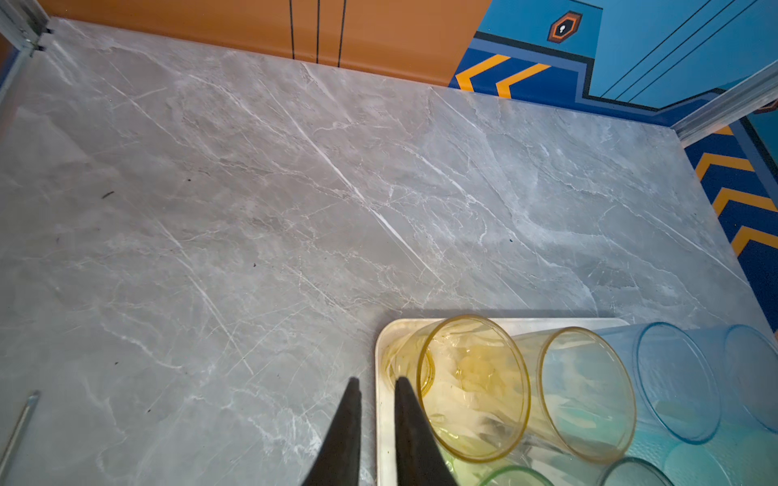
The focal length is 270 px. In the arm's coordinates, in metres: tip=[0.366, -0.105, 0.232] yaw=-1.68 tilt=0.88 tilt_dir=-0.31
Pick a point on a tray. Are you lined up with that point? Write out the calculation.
Tray: pixel (398, 328)
Where the gripper would land, going straight down: (328, 371)
Error right in the image ≈ 0.077 m
Error up in the image ≈ 0.042 m
Image right, in the arm's axes = (cos(yaw), sin(yaw)) = (cos(-1.68), sin(-1.68)) = (-0.109, -0.994)
Image up, in the arm's axes = (-sin(yaw), cos(yaw)) = (0.994, -0.109)
Move = error right × image right + error up × image up = 0.077 × (-0.109, -0.994) + 0.042 × (0.994, -0.109) = (0.033, -0.081) m
New position = tip + move = (0.366, -0.105) + (0.033, -0.081) = (0.399, -0.186) m
Length of the move = √(0.033² + (-0.081)²) = 0.087 m
Lined up (within 0.02 m)? 0.087 ≥ 0.02, so no
